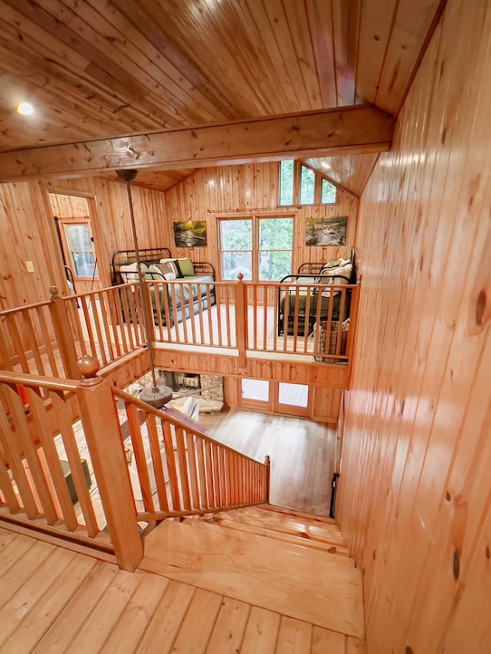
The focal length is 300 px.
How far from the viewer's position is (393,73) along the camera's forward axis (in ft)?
4.66

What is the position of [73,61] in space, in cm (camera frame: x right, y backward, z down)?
(-116, -219, -178)

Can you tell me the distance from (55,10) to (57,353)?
3741 millimetres

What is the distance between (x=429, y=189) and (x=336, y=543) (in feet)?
7.89

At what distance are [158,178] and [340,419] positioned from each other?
6.27m

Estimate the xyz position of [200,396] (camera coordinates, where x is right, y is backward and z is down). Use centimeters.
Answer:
(-107, -711, 170)

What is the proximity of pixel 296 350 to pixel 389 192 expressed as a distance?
2479 millimetres

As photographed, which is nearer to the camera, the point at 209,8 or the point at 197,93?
the point at 209,8

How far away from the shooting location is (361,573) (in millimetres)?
1399

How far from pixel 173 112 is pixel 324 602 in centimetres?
389

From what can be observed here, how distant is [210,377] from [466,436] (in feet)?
21.8

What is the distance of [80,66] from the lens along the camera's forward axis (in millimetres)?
2251

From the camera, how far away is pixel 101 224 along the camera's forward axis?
574cm

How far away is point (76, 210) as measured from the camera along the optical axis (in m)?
6.61

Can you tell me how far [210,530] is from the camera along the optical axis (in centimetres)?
173

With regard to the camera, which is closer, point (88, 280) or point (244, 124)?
point (244, 124)

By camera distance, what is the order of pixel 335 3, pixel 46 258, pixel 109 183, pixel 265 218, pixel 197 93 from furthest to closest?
1. pixel 265 218
2. pixel 109 183
3. pixel 46 258
4. pixel 197 93
5. pixel 335 3

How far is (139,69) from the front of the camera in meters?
2.36

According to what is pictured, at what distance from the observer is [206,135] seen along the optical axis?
2.26 meters

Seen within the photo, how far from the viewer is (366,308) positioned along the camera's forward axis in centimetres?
266

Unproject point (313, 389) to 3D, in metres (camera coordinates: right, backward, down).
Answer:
(1.46, -6.32, 1.38)

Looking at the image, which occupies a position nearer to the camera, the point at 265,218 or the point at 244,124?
the point at 244,124

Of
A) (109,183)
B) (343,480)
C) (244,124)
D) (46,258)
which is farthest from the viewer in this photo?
(109,183)
